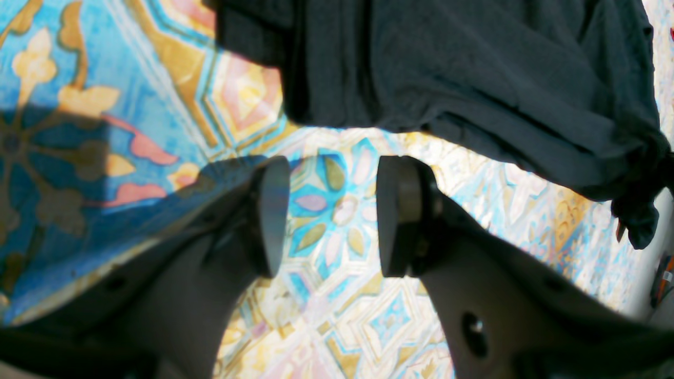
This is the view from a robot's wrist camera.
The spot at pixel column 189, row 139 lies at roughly 10 centimetres from the camera.
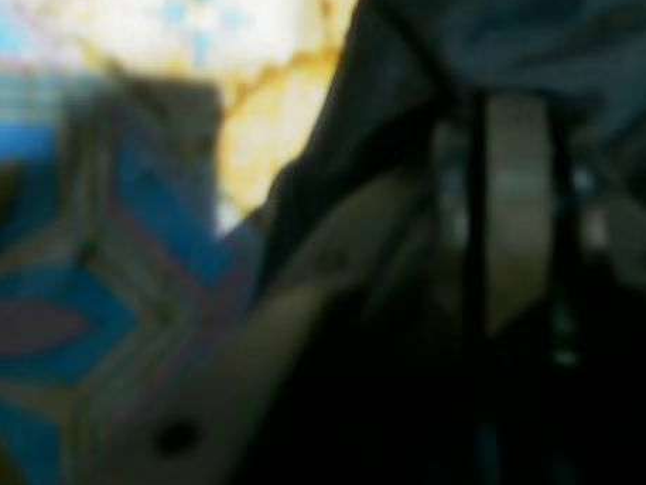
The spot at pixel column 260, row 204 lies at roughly 10 centimetres from the camera.
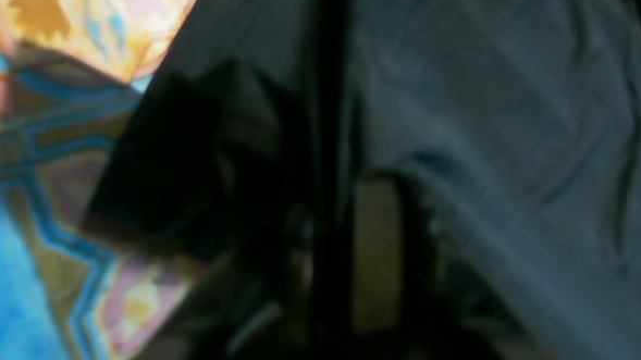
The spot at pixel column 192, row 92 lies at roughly 20 centimetres from the camera.
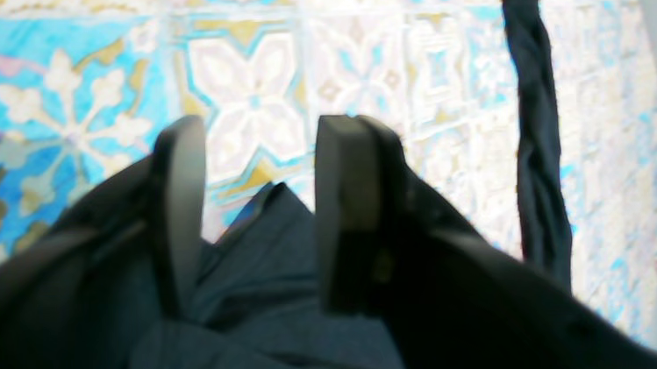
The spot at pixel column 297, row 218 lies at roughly 25 centimetres from the camera.
